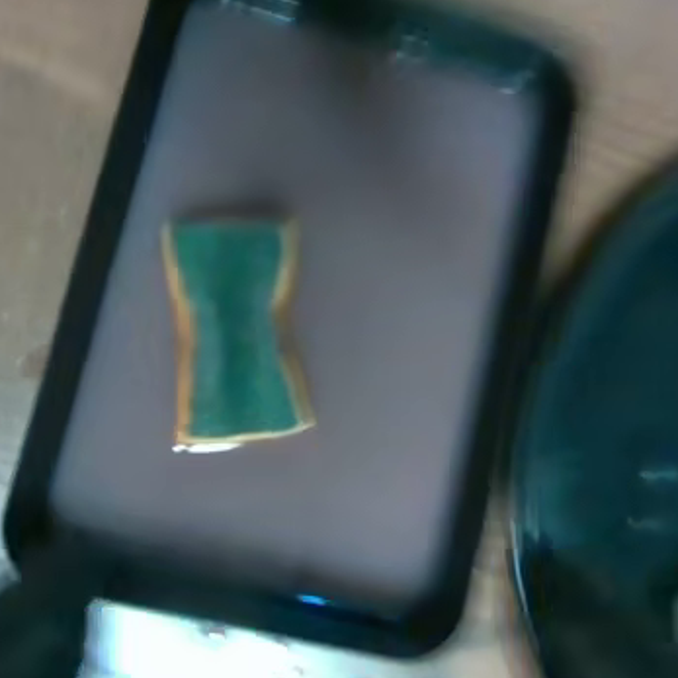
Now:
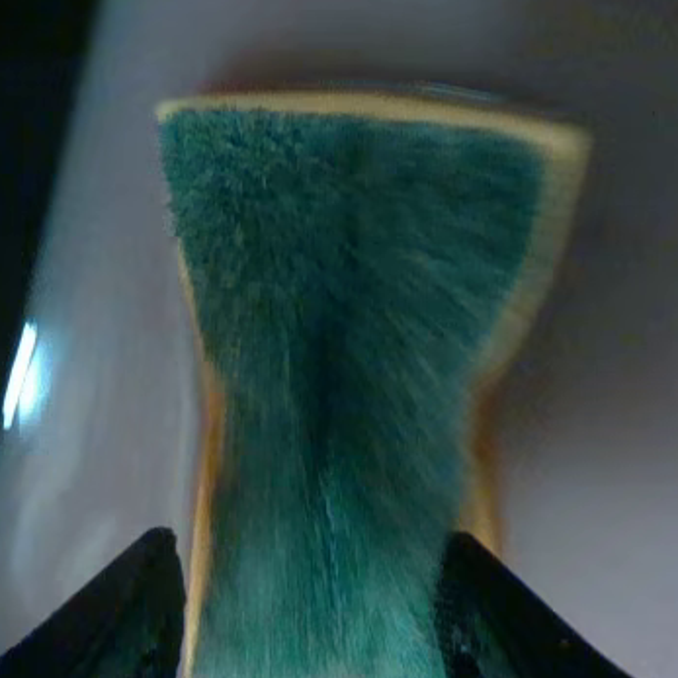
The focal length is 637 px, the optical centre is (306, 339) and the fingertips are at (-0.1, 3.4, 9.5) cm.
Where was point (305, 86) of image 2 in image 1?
[204, 219]
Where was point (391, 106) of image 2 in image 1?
[235, 224]
